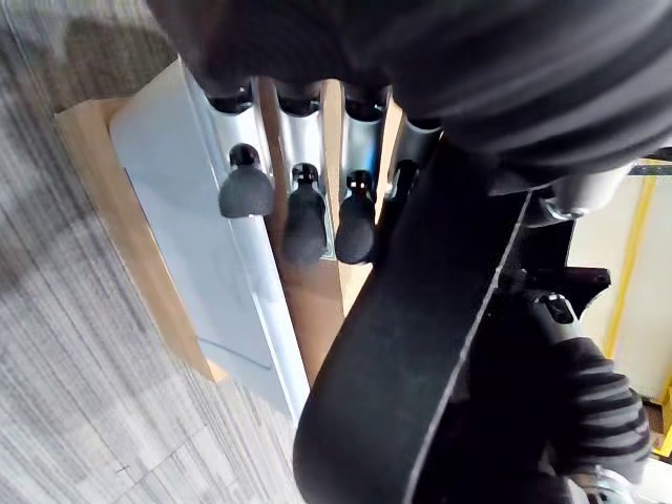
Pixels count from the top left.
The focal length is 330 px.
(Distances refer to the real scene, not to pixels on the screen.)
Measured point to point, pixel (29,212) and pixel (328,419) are 26.5 inches apart.
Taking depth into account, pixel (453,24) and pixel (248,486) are 49.8 inches apart.
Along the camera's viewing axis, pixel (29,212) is 20.6 inches out.
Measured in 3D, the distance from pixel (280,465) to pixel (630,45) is 53.1 inches.
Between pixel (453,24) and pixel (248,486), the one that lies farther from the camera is pixel (248,486).
